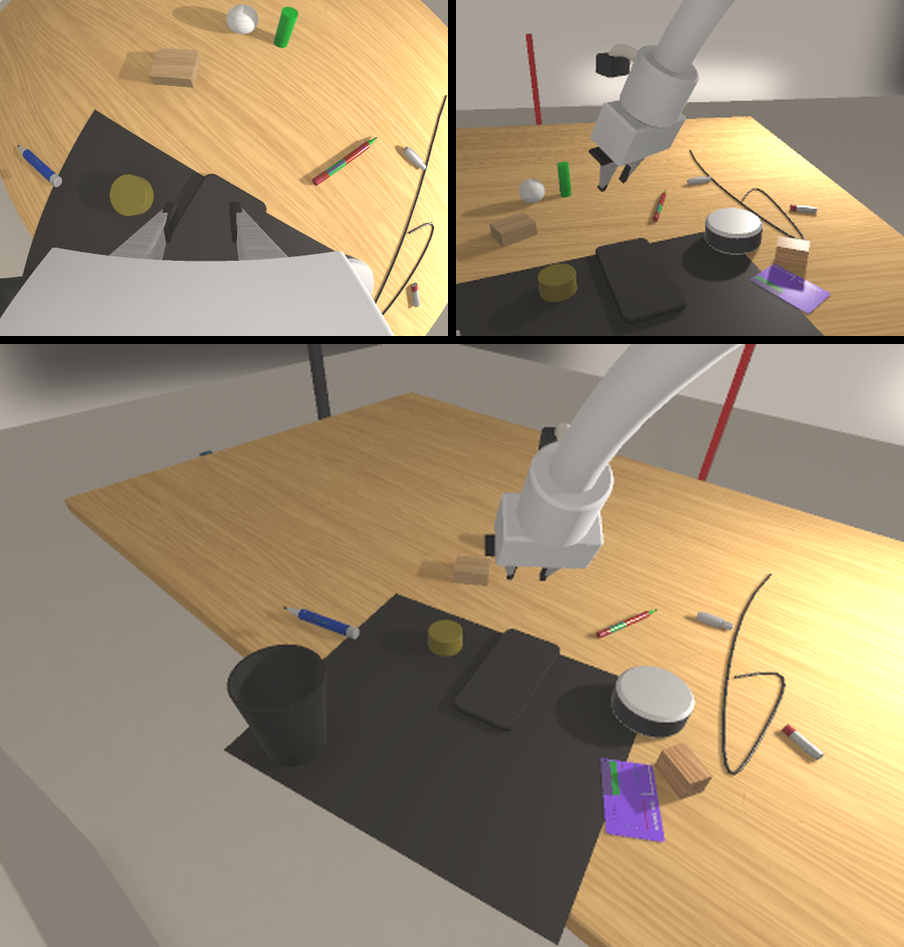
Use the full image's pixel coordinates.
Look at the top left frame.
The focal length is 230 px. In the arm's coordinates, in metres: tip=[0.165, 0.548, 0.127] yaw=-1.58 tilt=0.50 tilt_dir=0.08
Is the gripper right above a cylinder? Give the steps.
Cylinder: at (131, 195)
Where the gripper would land: (214, 204)
Offset right in the image ~ -0.086 m
Offset up in the image ~ 0.008 m
Image right, in the arm's axes = (cos(yaw), sin(yaw)) = (cos(-1.58), sin(-1.58)) = (-0.009, -1.000)
Image up, in the arm's axes = (-sin(yaw), cos(yaw)) = (1.000, -0.009)
Move = offset right * image right + offset up * image up = -0.086 * (-0.009, -1.000) + 0.008 * (1.000, -0.009) = (0.009, 0.086) m
New position = tip + move = (0.165, 0.548) + (0.009, 0.086) = (0.174, 0.634) m
Distance to move = sqrt(0.009**2 + 0.086**2) = 0.086 m
Lined up (within 0.02 m)? 0.086 >= 0.02, so no
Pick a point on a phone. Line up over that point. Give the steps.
Phone: at (211, 222)
Where the gripper would land: (214, 204)
Offset right in the image ~ -0.003 m
Offset up in the image ~ -0.020 m
Image right, in the arm's axes = (cos(yaw), sin(yaw)) = (cos(-1.58), sin(-1.58)) = (-0.009, -1.000)
Image up, in the arm's axes = (-sin(yaw), cos(yaw)) = (1.000, -0.009)
Move = offset right * image right + offset up * image up = -0.003 * (-0.009, -1.000) + (-0.020) * (1.000, -0.009) = (-0.020, 0.003) m
New position = tip + move = (0.165, 0.548) + (-0.020, 0.003) = (0.145, 0.551) m
Distance to move = sqrt((-0.020)**2 + 0.003**2) = 0.02022 m
Lined up to begin with (within 0.02 m)? 0.02022 >= 0.02, so no
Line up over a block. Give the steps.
Block: at (175, 67)
Where the gripper would land: (214, 204)
Offset right in the image ~ -0.045 m
Offset up in the image ~ 0.159 m
Image right, in the arm's axes = (cos(yaw), sin(yaw)) = (cos(-1.58), sin(-1.58)) = (-0.009, -1.000)
Image up, in the arm's axes = (-sin(yaw), cos(yaw)) = (1.000, -0.009)
Move = offset right * image right + offset up * image up = -0.045 * (-0.009, -1.000) + 0.159 * (1.000, -0.009) = (0.159, 0.044) m
New position = tip + move = (0.165, 0.548) + (0.159, 0.044) = (0.324, 0.592) m
Distance to move = sqrt(0.159**2 + 0.044**2) = 0.165 m
Lined up to begin with (within 0.02 m)? 0.165 >= 0.02, so no
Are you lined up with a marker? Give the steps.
Marker: at (41, 167)
Where the gripper would land: (214, 204)
Offset right in the image ~ -0.239 m
Offset up in the image ~ 0.042 m
Image right, in the arm's axes = (cos(yaw), sin(yaw)) = (cos(-1.58), sin(-1.58)) = (-0.009, -1.000)
Image up, in the arm's axes = (-sin(yaw), cos(yaw)) = (1.000, -0.009)
Move = offset right * image right + offset up * image up = -0.239 * (-0.009, -1.000) + 0.042 * (1.000, -0.009) = (0.044, 0.239) m
New position = tip + move = (0.165, 0.548) + (0.044, 0.239) = (0.209, 0.787) m
Distance to move = sqrt(0.044**2 + 0.239**2) = 0.243 m
Lined up (within 0.02 m)? 0.243 >= 0.02, so no
